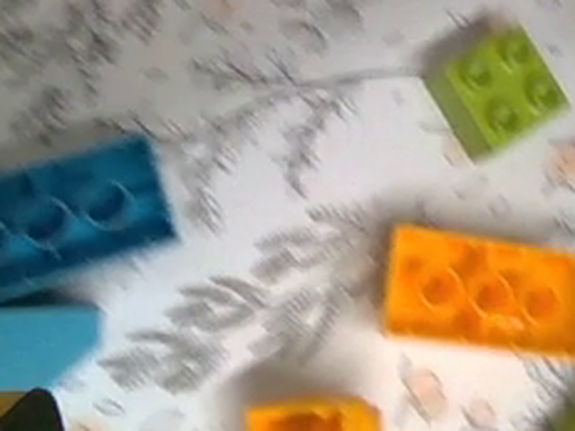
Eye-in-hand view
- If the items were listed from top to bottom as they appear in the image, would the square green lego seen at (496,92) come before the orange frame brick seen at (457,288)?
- Yes
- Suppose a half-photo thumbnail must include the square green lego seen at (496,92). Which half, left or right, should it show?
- Right
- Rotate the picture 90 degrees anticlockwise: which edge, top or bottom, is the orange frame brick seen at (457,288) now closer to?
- Top
